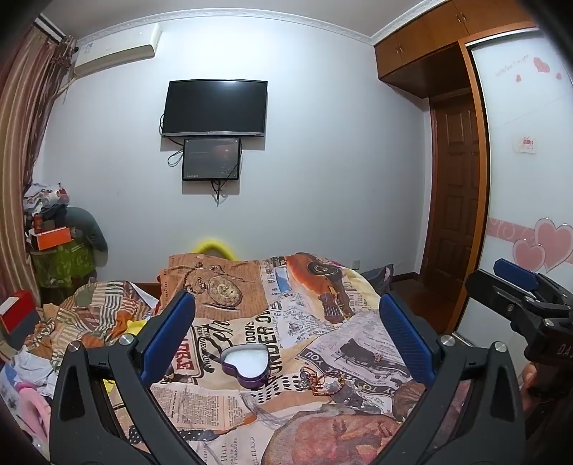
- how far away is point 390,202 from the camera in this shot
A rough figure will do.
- 1.9 m.
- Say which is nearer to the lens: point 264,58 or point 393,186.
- Point 264,58.
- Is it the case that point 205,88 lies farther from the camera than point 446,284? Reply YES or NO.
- NO.
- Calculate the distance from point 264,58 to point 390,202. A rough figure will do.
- 1.7 m.
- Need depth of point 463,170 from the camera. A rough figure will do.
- 1.5 m.
